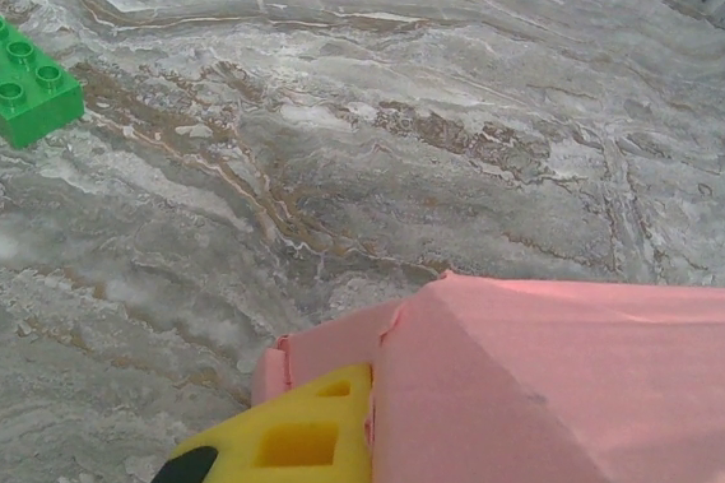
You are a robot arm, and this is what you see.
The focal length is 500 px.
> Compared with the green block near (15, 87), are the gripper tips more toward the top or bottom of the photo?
bottom
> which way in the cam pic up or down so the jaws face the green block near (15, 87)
up
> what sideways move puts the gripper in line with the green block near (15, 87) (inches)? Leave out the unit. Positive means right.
-5.5
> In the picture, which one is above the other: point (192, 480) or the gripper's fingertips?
the gripper's fingertips
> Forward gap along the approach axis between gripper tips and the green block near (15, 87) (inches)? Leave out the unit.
4.9
